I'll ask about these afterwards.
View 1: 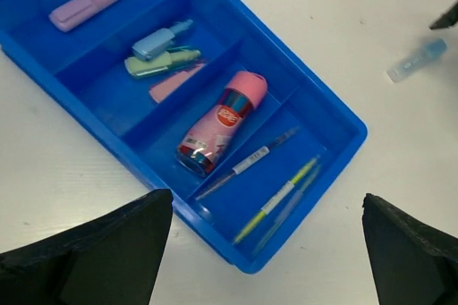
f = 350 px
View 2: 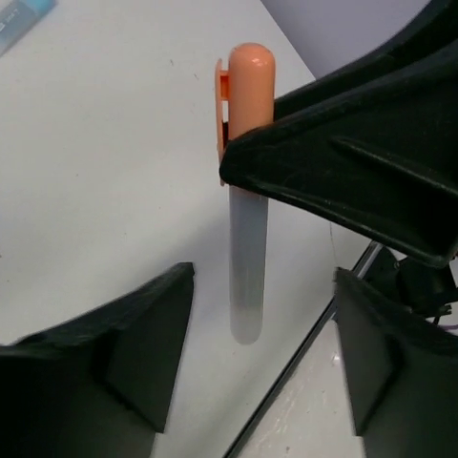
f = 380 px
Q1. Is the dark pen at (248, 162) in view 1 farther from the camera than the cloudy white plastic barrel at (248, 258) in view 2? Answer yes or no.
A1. Yes.

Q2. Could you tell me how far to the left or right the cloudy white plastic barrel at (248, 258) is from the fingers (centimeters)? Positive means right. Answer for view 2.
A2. -0.4

